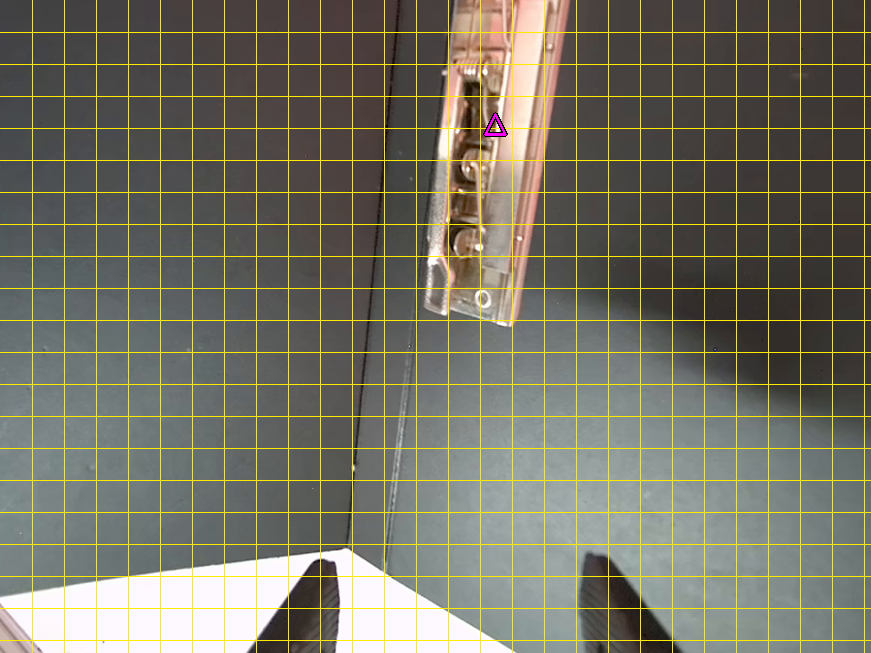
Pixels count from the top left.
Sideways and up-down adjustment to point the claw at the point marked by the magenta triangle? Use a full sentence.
Before approaching the point marked by the magenta triangle, the arm must first move 13 millimetres to the right and 65 millimetres up.
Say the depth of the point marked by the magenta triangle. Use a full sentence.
From the look of it, the point marked by the magenta triangle is 144 millimetres from the camera.
